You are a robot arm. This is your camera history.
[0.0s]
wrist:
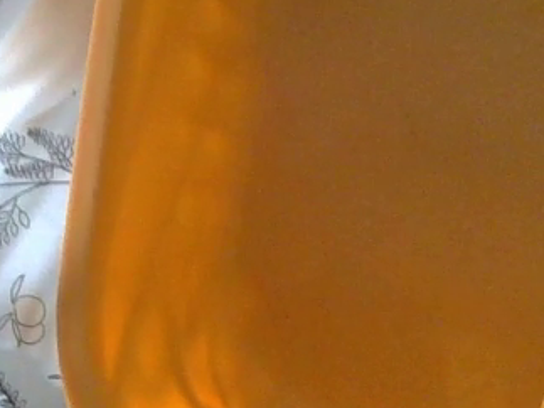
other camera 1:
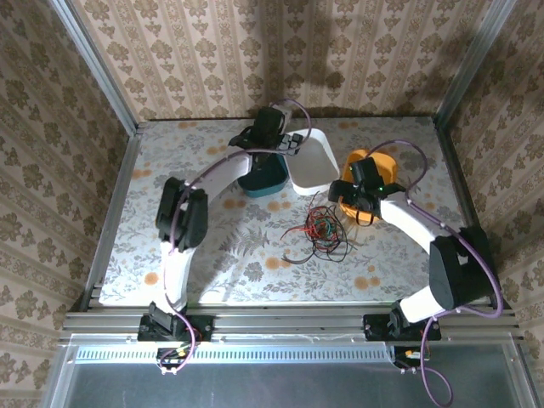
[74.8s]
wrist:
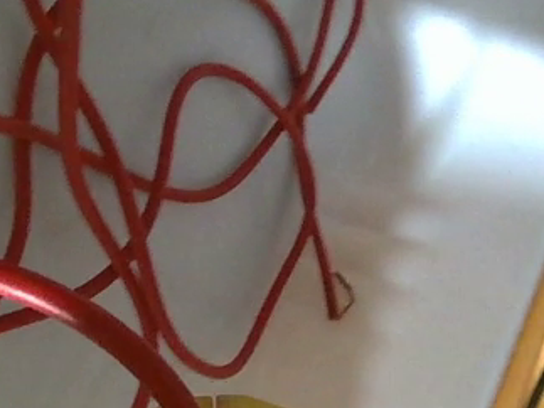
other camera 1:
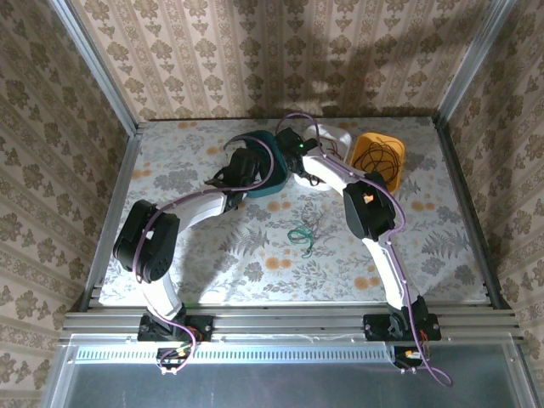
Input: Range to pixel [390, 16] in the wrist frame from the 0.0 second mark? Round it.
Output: 0.16 m
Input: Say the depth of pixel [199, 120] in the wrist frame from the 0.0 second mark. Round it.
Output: 0.16 m
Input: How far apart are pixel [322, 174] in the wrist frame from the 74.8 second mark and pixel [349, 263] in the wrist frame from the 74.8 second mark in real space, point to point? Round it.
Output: 0.03 m
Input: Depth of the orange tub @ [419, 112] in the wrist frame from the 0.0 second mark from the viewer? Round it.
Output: 0.16 m
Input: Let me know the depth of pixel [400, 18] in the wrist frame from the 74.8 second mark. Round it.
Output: 0.21 m
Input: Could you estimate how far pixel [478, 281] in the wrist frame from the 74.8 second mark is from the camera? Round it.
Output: 0.18 m
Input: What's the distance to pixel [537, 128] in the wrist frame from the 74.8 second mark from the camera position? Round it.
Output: 0.19 m
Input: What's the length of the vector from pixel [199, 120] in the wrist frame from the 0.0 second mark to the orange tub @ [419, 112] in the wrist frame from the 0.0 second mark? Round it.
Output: 0.05 m
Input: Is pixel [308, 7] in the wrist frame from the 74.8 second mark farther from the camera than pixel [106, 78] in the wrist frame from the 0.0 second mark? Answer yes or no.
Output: yes
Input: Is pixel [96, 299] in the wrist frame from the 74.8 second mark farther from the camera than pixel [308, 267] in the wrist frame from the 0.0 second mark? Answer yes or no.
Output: no
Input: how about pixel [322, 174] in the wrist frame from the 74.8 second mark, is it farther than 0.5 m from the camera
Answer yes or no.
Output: no
